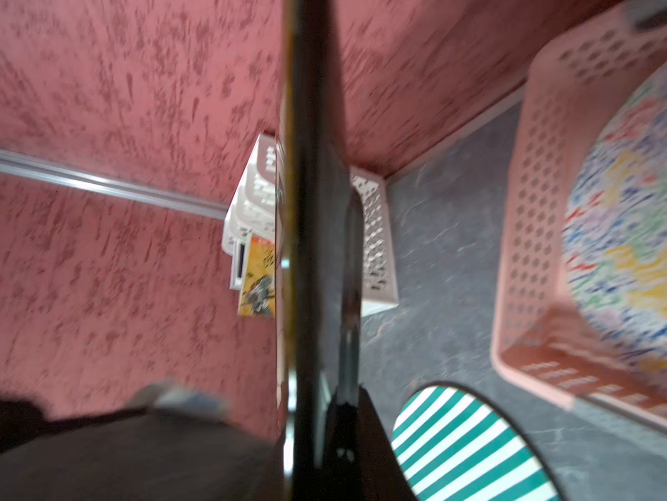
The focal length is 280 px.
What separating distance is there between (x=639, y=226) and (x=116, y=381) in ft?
2.924

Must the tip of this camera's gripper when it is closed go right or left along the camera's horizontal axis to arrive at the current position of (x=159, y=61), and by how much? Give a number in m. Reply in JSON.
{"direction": "left", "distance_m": 0.232}

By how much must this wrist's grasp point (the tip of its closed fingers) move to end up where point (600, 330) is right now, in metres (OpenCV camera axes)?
(0.240, 0.018, 0.160)

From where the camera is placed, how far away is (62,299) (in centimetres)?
60.6

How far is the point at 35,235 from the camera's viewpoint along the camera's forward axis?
0.605 m

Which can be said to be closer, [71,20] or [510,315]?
[510,315]

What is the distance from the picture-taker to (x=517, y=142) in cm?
27.9

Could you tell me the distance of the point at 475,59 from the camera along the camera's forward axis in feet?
1.173

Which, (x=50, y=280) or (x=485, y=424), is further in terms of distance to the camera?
(x=50, y=280)

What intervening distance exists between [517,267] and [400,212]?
11.37 inches

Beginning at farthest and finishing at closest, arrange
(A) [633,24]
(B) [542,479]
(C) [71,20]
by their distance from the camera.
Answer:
(C) [71,20] → (B) [542,479] → (A) [633,24]

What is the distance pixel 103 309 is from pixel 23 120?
0.377 m

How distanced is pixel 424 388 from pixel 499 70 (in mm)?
433

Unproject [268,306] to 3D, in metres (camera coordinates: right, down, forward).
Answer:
(-0.145, 0.114, 0.621)

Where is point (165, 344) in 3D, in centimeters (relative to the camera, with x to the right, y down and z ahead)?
(-41.2, 21.5, 68.4)

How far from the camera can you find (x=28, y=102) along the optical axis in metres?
0.443

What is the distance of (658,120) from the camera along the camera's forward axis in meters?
0.239

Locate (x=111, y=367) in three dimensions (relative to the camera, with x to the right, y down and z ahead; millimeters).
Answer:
(-499, 245, 625)

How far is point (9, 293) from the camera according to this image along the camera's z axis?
568mm

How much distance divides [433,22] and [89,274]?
2.643 ft

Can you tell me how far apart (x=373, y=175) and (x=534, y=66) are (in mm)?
342

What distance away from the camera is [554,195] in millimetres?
295

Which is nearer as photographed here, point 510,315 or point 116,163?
point 510,315

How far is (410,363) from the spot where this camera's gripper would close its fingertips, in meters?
0.413

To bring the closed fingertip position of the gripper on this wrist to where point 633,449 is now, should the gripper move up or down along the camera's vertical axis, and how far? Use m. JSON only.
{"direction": "down", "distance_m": 0.107}

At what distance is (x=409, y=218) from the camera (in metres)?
0.522

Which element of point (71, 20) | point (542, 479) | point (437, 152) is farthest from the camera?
point (437, 152)
